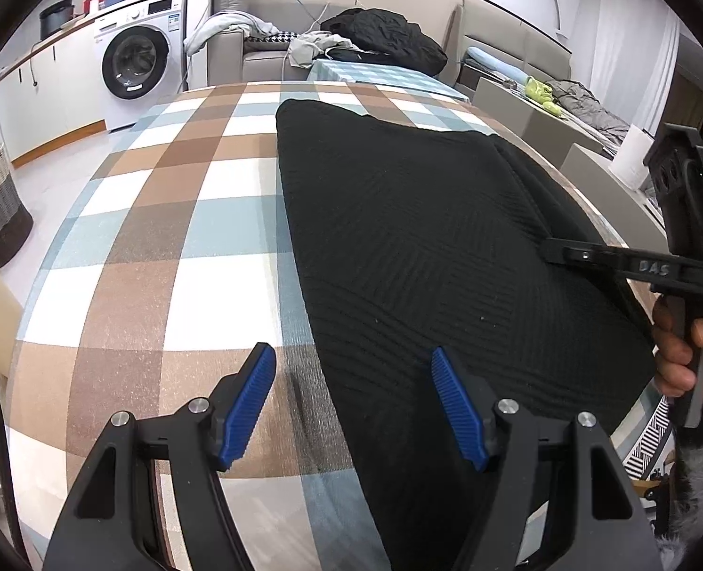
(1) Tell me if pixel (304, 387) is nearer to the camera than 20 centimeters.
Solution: yes
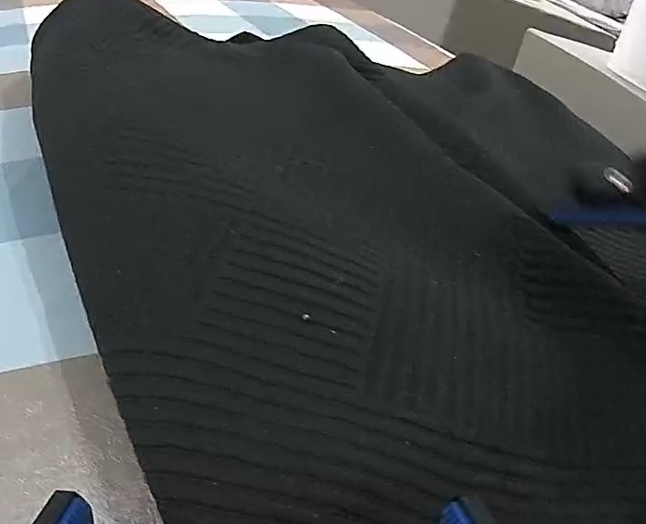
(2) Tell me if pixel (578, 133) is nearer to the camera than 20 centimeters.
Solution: no
